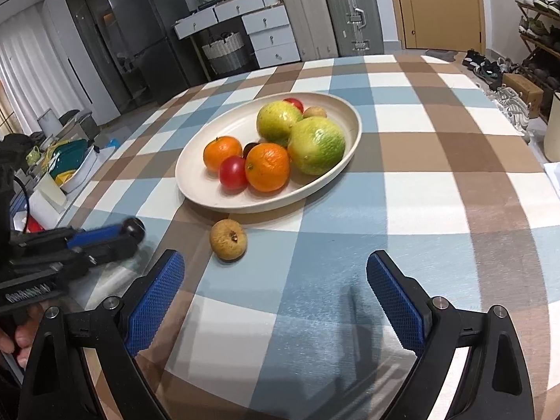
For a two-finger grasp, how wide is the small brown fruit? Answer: Approximately 3.0 cm.
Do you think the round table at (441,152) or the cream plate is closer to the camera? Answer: That's the round table.
